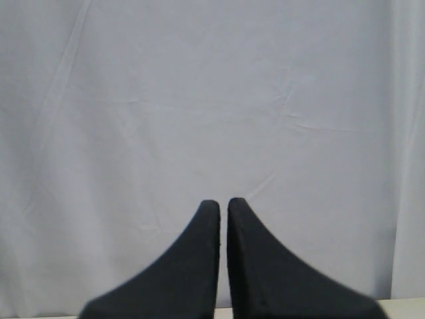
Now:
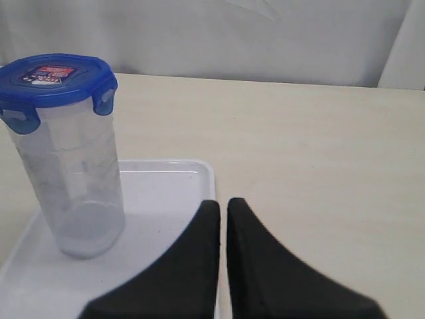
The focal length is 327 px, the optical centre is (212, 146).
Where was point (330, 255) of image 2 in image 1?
out of view
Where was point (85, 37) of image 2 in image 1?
[96, 283]
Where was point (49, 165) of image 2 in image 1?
out of view
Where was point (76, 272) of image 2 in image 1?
out of view
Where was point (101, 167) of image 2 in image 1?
out of view
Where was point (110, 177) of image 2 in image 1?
out of view
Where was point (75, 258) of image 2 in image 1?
out of view
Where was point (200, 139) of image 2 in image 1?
out of view
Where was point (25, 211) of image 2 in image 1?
out of view
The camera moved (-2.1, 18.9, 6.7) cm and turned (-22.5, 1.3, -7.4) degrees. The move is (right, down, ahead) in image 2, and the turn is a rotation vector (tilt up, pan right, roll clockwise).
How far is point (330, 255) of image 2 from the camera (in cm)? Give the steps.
Match in image 1: out of view, so can't triangulate
Estimated depth ~ 32.9 cm
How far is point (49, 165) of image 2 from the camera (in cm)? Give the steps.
Match in image 1: out of view, so can't triangulate
Estimated depth ~ 24.6 cm
